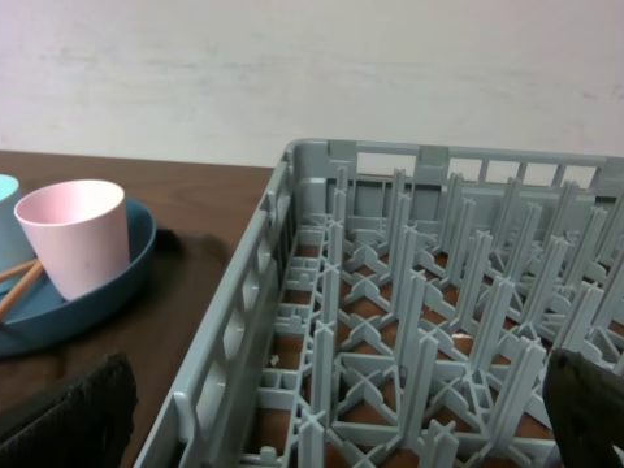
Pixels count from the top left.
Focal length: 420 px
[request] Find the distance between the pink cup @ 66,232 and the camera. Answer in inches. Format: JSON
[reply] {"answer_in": 11.5}
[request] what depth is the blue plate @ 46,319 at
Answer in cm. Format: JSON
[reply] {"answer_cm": 27.8}
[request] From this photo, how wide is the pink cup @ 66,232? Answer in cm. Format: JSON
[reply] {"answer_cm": 6.9}
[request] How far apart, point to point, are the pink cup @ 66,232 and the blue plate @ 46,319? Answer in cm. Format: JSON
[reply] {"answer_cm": 6.0}
